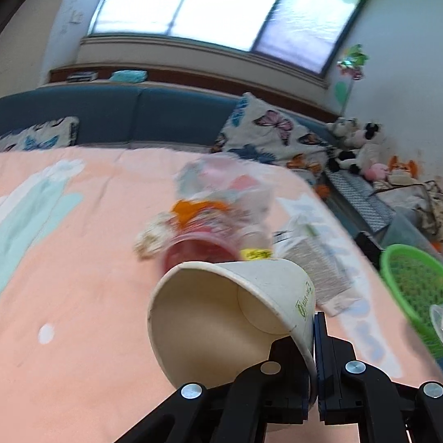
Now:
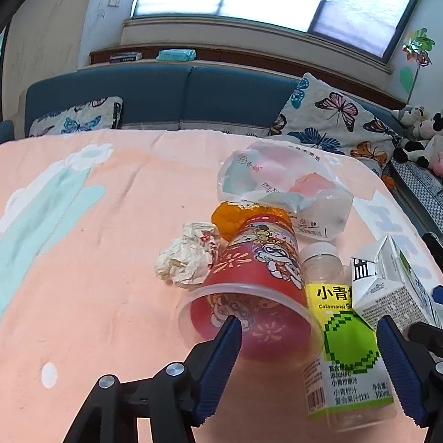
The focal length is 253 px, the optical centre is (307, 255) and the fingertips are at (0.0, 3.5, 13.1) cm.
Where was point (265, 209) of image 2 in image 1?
[210, 203]
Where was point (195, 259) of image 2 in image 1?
[164, 234]
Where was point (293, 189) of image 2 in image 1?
[230, 187]
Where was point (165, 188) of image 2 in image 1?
[132, 194]
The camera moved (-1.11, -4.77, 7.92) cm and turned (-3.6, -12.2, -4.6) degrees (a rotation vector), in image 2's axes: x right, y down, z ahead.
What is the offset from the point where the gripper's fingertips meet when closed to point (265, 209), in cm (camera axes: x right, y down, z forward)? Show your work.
Match in image 1: (210, 203)
Lens distortion: too large to triangulate
Depth ≈ 22.1 cm
Right of the camera = (x - centre x) * depth / focal length = (265 - 307) * 22.1 / 253 = -3.7 cm
Down from the camera = (y - centre y) * depth / focal length = (209 - 255) * 22.1 / 253 = -4.0 cm
Offset = (right, down, depth) - fingertips = (-3.7, -4.0, 22.1) - (0.0, 3.5, 13.1) = (-3.7, -7.5, 9.0) cm
Between the fingers? no
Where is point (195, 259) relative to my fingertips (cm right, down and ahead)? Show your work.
Match in image 1: (164, 234)
Lens distortion: too large to triangulate
Depth ≈ 16.8 cm
Right of the camera ≈ -8.0 cm
Down from the camera ≈ 0.3 cm
Offset = (right, down, depth) - fingertips = (-8.0, 0.3, 16.8) - (0.0, 3.5, 13.1) = (-8.0, -3.2, 3.7) cm
Between the fingers? no
